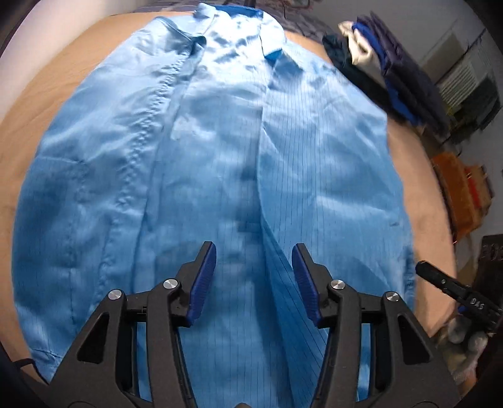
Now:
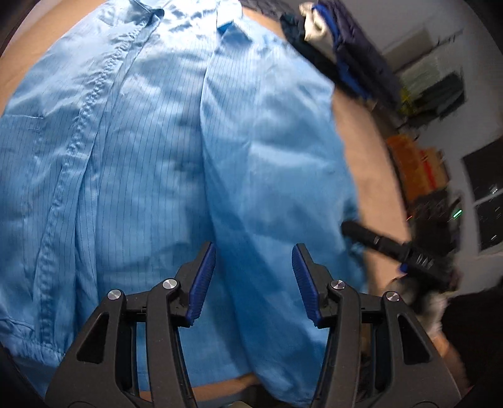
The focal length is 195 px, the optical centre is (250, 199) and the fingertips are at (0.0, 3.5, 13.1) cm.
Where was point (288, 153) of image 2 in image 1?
[353, 204]
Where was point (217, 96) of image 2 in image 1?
[277, 141]
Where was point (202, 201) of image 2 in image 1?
[263, 263]
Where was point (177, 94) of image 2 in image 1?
[235, 139]
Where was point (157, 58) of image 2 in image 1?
[208, 95]
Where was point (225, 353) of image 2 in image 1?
[274, 398]
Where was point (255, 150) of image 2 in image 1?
[320, 203]
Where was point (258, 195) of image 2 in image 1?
[324, 256]
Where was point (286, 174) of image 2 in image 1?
[351, 229]
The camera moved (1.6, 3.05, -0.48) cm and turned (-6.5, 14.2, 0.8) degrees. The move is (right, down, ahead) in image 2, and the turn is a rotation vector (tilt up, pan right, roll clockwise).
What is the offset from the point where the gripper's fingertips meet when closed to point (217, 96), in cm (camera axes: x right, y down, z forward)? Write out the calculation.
In image 1: (277, 141)
Lens distortion: too large to triangulate
Depth by eye ≈ 18.4 cm
Right of the camera ≈ -3.5 cm
Down from the camera ≈ -11.0 cm
Offset = (right, down, depth) − fingertips = (-3.5, -11.0, 18.4) − (0.0, 3.5, 13.1) = (-3.5, -14.5, 5.3) cm
Would the fingertips close on that exact spot? no
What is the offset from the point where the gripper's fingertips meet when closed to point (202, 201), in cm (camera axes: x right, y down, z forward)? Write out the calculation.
In image 1: (263, 263)
Lens distortion: small
Corrected for the turn = (263, 263) rotated by (6.5, -14.2, -0.8) degrees = (215, 240)
Parallax in y = 240 − 201 = 39 px
Pixels from centre = 240 − 199 = 41 px
Depth = (focal length × move down − pixels from centre × move ahead) ÷ parallax = (195 × 3.05 − 41 × (-0.48)) ÷ 39 = (594.75 − (-19.68)) ÷ 39 = 614.43 ÷ 39 = 15.8 cm
Right of the camera = (x − centre x) × depth ÷ focal length = (202 − 250) × 15.8 ÷ 195 = -3.9 cm
Down from the camera = (y − centre y) × depth ÷ focal length = (201 − 199) × 15.8 ÷ 195 = 0.2 cm
Offset = (right, down, depth) − fingertips = (-3.9, 0.2, 15.8) − (0.0, 3.5, 13.1) = (-3.9, -3.3, 2.7) cm
Would the fingertips close on that exact spot? no
